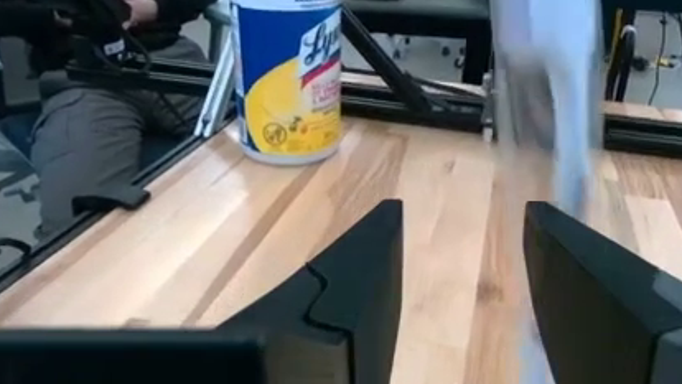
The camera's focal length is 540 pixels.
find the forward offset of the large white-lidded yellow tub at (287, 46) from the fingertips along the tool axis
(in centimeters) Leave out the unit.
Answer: 39.6
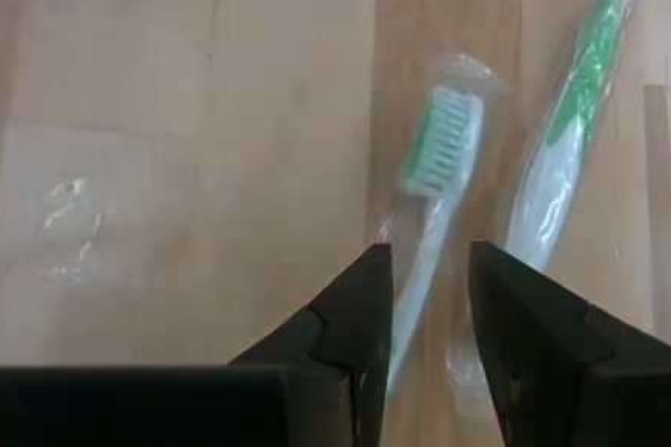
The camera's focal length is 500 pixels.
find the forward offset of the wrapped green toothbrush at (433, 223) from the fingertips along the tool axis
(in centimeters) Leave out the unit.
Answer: 2.7
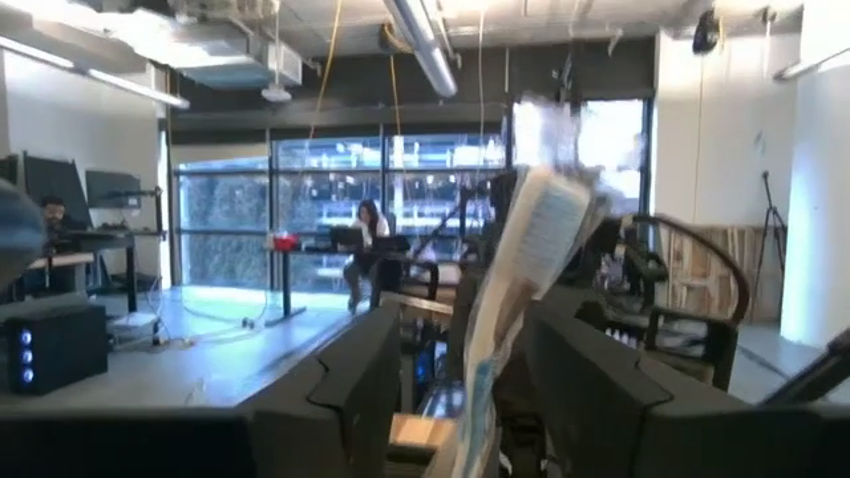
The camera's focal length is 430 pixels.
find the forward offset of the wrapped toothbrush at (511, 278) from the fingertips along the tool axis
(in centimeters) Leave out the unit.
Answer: 0.9
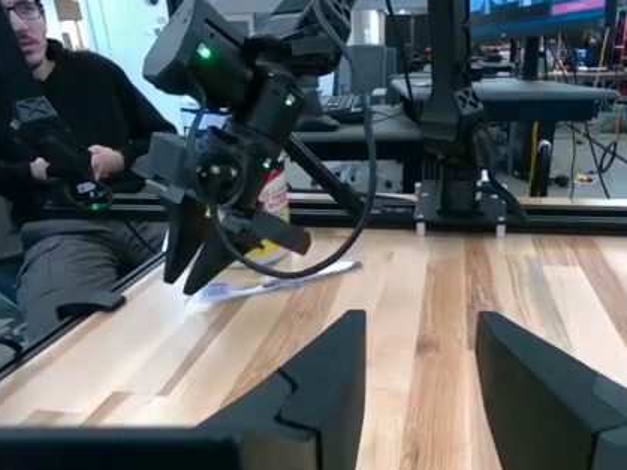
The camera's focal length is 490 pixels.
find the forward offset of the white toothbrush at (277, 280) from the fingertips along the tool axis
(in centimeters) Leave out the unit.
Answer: 38.9
